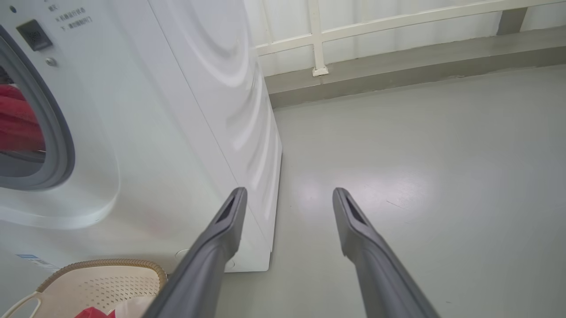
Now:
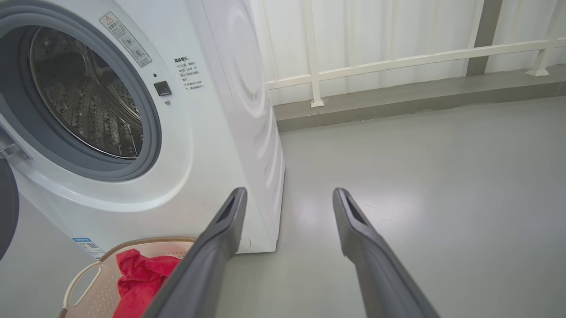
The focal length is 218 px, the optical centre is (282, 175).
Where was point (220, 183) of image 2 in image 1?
[171, 193]
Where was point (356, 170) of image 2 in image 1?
[371, 154]
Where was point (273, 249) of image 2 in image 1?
[264, 268]
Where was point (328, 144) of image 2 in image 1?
[334, 121]
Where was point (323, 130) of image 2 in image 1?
[327, 103]
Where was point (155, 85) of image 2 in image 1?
[20, 29]
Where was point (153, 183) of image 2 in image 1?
[82, 192]
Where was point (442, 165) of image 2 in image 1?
[481, 147]
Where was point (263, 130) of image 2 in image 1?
[245, 108]
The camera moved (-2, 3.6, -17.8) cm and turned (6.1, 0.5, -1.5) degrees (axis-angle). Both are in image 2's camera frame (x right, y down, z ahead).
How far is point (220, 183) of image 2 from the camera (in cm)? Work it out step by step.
Match in image 1: (171, 193)
Lens distortion: small
Without the rotation = (171, 193) rotated by (-6.1, -0.5, 1.5) degrees = (166, 214)
Disparity in x = 166 - 220 = -54 px
Pixels from centre = 166 - 282 = -116 px
Depth = (focal length * move right - pixels from centre * move ahead) / disparity = (218 * (-2) - (-116) * (-17.8)) / (-54) = (-436 - 2064.8) / (-54) = -2500.8 / (-54) = 46.3 cm
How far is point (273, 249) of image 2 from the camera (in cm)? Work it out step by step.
Match in image 1: (264, 268)
Lens distortion: small
Without the rotation = (264, 268) rotated by (-6.1, -0.5, 1.5) degrees = (258, 296)
Disparity in y = 296 - 249 = 47 px
Pixels from centre = 296 - 175 = 121 px
Depth = (focal length * move down - pixels from centre * move ahead) / disparity = (218 * 3.6 - 121 * (-17.8)) / 47 = (784.8 - (-2153.8)) / 47 = 2938.6 / 47 = 62.5 cm
